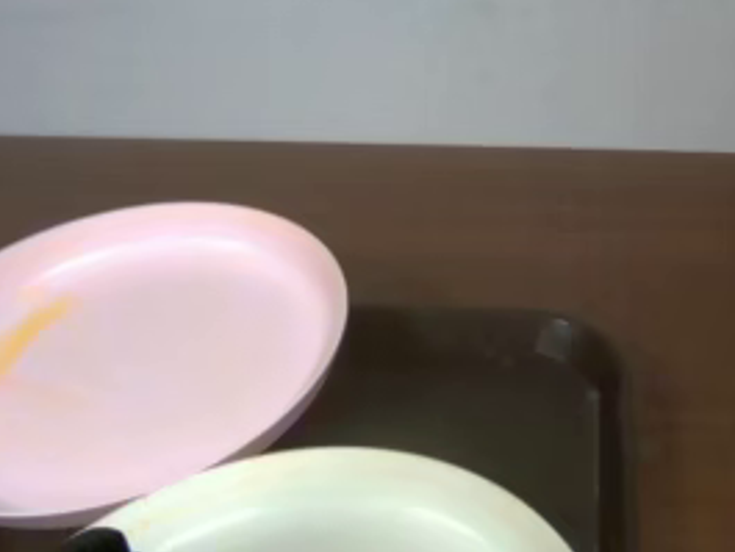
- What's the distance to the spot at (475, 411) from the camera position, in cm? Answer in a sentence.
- Seen from the camera, the spot at (475, 411) lies at a depth of 37.5 cm.
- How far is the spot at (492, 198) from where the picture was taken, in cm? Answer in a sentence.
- Relative to the camera, the spot at (492, 198) sits at a depth of 54.6 cm.
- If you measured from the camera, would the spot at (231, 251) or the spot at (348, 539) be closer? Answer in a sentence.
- Comparing how far the spot at (231, 251) and the spot at (348, 539) are from the camera, the nearer is the spot at (348, 539).
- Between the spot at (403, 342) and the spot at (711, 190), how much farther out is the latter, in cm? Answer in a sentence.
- Measured from the camera, the spot at (711, 190) sits behind the spot at (403, 342) by 11.4 cm.
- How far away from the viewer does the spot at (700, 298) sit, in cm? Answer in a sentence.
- The spot at (700, 298) appears at a camera distance of 42.8 cm.
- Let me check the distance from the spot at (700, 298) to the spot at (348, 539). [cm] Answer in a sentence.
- From the spot at (700, 298) to the spot at (348, 539) it is 21.7 cm.
